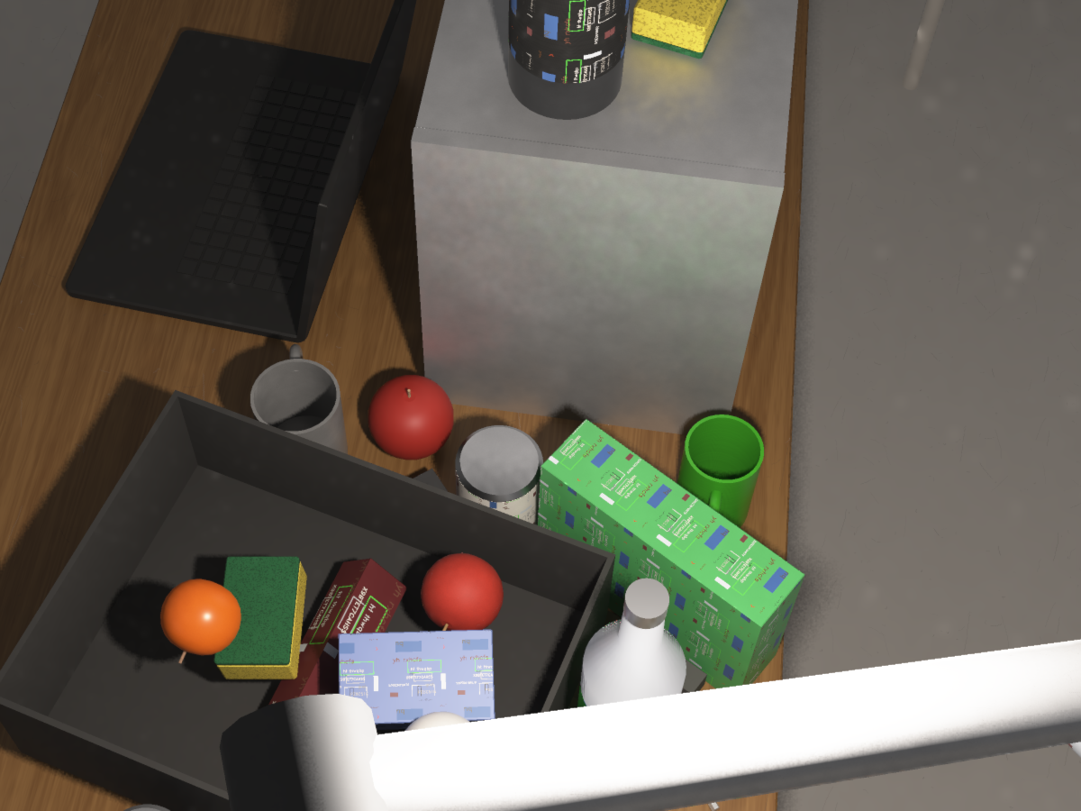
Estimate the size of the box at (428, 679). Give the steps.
True size ≈ 11.9 cm
Endpoints: (338, 682), (492, 677)
Size in pixels = sqrt((492 - 338)^2 + (682 - 677)^2) = 154 px
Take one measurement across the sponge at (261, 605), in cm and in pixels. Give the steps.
True size ≈ 10.0 cm
Endpoints: (254, 678), (266, 556)
Size in pixels = sqrt((266 - 254)^2 + (678 - 556)^2) = 123 px
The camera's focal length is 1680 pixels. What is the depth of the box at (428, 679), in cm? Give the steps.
Depth = focal length * true size / size in pixels = 1680 * 11.9 / 154 = 129.8 cm
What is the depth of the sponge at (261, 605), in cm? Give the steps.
Depth = focal length * true size / size in pixels = 1680 * 10.0 / 123 = 136.6 cm
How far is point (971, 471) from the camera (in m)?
2.544
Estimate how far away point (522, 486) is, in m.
1.397
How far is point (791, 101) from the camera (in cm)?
177.7
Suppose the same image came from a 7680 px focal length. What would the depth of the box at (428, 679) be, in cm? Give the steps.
Depth = focal length * true size / size in pixels = 7680 * 11.9 / 154 = 593.5 cm
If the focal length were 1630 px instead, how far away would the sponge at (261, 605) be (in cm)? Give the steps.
Depth = focal length * true size / size in pixels = 1630 * 10.0 / 123 = 132.5 cm
